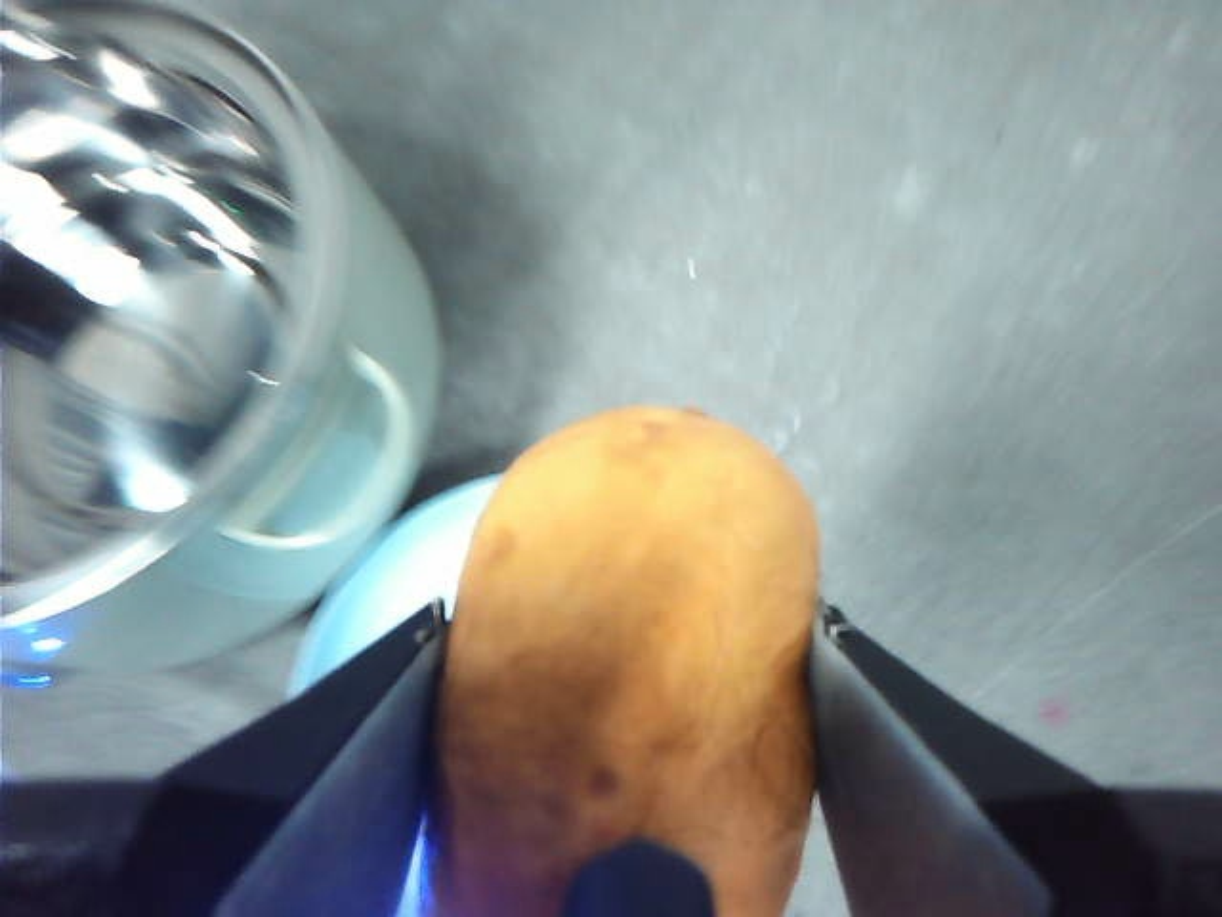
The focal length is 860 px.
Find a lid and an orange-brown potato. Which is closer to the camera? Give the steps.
Lid: at (163, 316), depth ≈ 40.9 cm
Orange-brown potato: at (625, 698), depth ≈ 9.8 cm
Compare the depths: 9.8 < 40.9
Closer: orange-brown potato
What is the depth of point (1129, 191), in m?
0.40
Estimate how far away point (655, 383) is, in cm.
39.5
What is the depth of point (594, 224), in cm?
41.8
